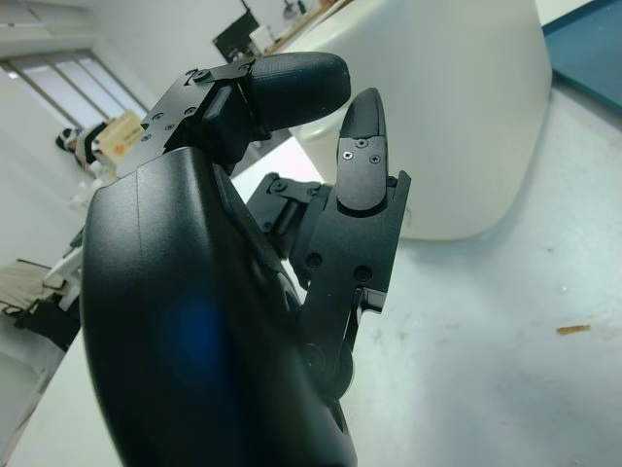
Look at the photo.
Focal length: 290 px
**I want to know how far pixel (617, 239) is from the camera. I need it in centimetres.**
16.5 cm

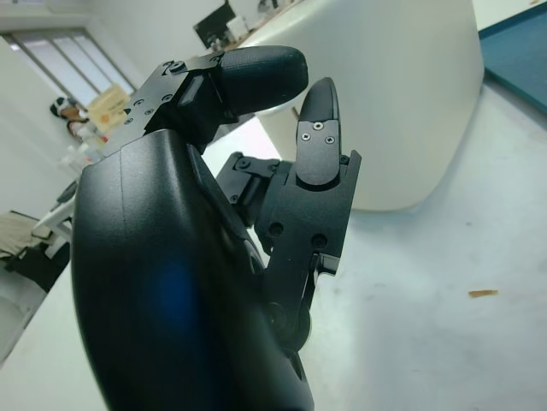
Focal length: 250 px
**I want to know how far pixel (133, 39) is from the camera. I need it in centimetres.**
338.8 cm

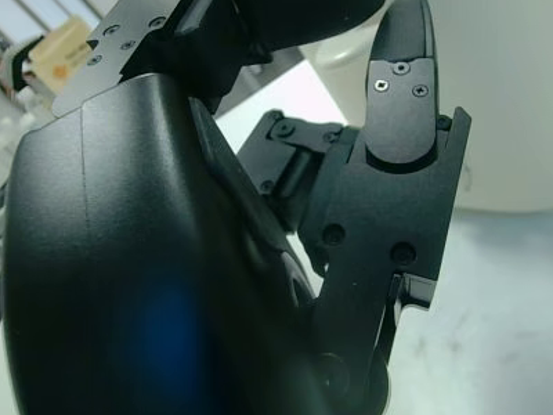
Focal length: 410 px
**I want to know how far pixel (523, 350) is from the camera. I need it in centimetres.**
17.6 cm

